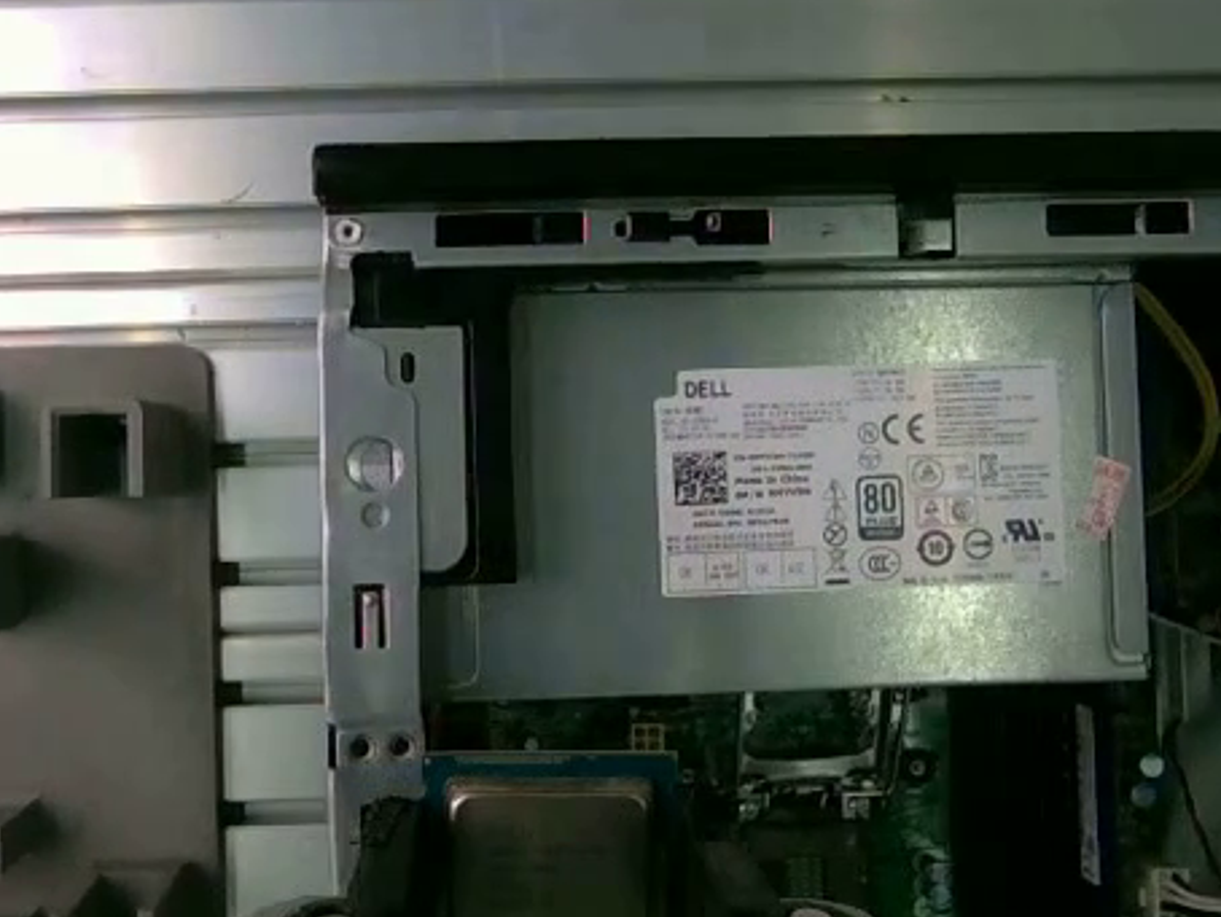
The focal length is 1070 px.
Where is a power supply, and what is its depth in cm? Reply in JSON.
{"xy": [813, 477], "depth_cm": 20.1}
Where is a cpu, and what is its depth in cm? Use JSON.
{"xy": [544, 886], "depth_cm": 15.1}
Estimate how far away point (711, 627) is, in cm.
20.0
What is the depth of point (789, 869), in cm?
33.6
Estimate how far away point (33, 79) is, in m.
0.361
